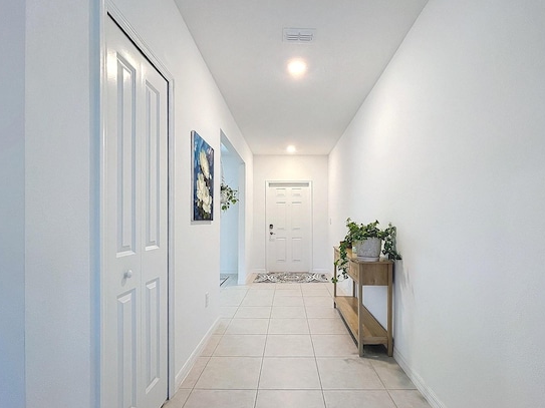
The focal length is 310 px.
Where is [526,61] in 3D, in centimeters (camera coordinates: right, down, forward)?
(95, -53, 110)

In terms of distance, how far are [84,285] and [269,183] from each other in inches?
209

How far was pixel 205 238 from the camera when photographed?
2732 millimetres

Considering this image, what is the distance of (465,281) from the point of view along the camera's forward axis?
1.42 metres

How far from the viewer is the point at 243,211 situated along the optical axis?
5.30 meters

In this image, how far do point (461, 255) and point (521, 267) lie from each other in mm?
382

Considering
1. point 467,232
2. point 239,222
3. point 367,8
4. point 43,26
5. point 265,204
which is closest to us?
point 43,26

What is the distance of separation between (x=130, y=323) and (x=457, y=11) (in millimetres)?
2268

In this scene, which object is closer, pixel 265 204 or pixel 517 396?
pixel 517 396

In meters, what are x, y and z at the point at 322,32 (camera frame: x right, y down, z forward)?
(0.37, -1.24, 2.26)

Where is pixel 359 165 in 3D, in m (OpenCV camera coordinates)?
(1.07, -0.46, 3.69)

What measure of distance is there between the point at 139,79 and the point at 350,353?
2.41 m

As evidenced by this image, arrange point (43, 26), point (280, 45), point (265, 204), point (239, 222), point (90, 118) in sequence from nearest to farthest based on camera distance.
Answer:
1. point (43, 26)
2. point (90, 118)
3. point (280, 45)
4. point (239, 222)
5. point (265, 204)

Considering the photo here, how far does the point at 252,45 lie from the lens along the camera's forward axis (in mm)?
2462

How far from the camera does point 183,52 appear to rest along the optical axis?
222cm

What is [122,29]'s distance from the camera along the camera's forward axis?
4.69 ft

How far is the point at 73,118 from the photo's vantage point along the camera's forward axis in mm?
1103

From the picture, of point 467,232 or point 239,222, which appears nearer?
point 467,232

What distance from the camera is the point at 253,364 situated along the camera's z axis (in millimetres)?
2293

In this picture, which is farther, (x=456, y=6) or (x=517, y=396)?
(x=456, y=6)

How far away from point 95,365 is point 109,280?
321 mm

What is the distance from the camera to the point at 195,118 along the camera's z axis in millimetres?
2484

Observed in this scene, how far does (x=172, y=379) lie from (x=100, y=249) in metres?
1.14
